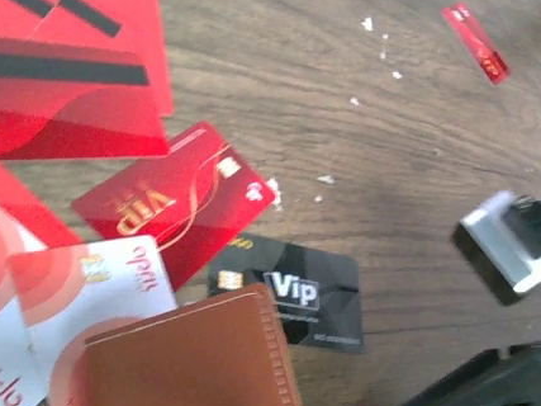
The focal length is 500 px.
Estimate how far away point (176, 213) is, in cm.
22.5
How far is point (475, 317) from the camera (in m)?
0.33
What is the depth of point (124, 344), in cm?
15.9
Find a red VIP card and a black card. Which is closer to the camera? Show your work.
Red VIP card: at (193, 198), depth ≈ 23.2 cm
Black card: at (311, 283), depth ≈ 25.6 cm
Depths: 23.2 < 25.6
Answer: red VIP card
